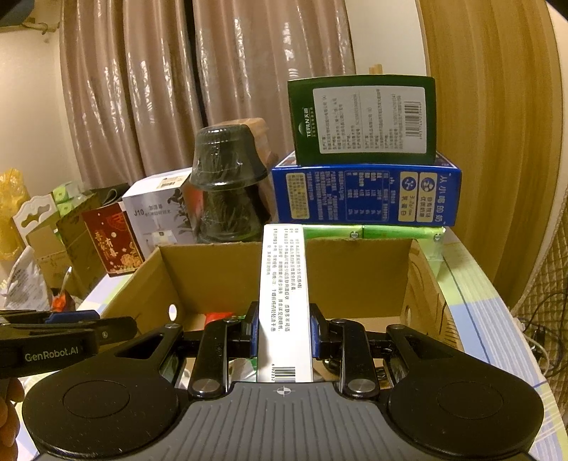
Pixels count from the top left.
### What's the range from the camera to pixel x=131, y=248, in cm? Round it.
About 50 cm

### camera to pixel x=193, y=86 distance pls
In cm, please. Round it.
About 117 cm

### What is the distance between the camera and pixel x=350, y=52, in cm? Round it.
About 100 cm

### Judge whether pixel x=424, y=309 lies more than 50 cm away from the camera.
No

